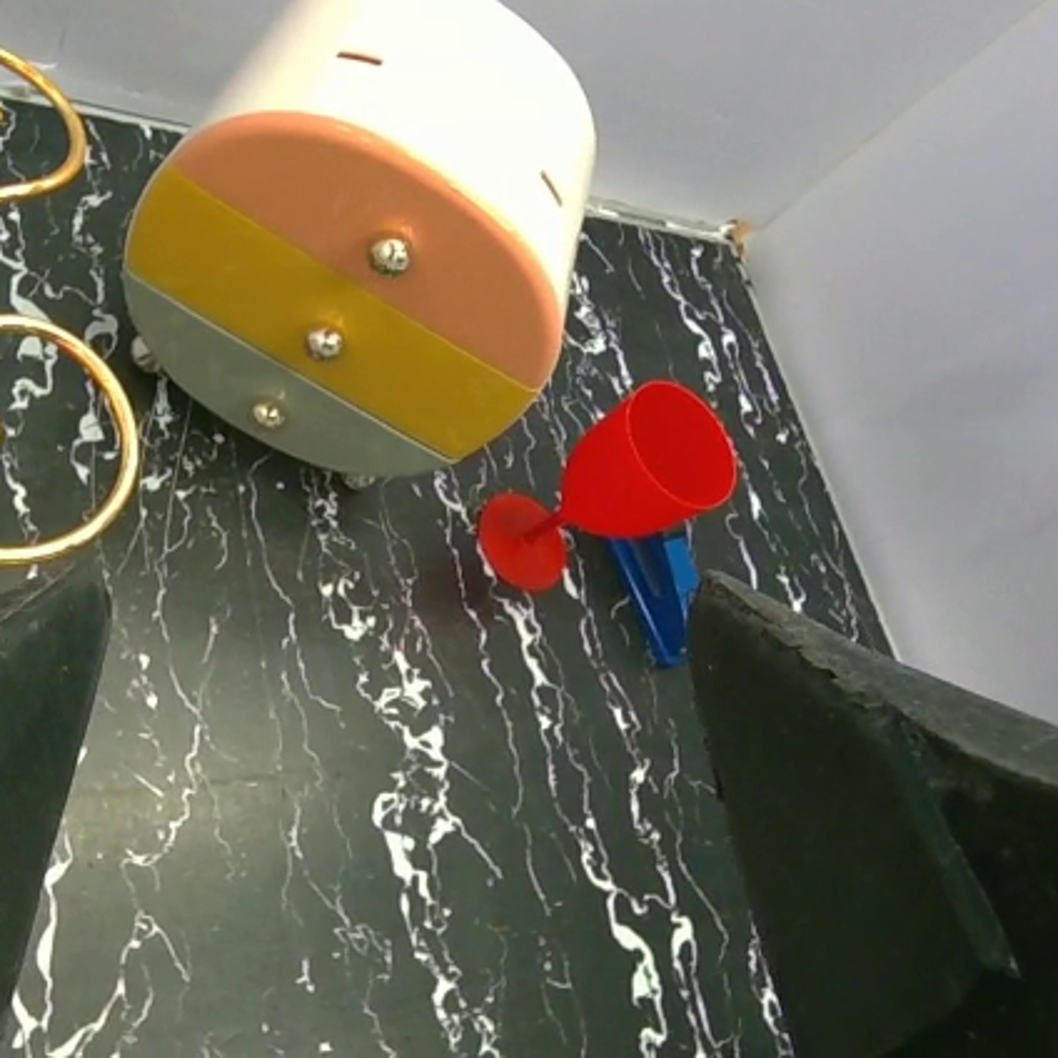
Wider than 10 cm? I mean the white-and-orange rounded drawer box located at <353, 245>. yep
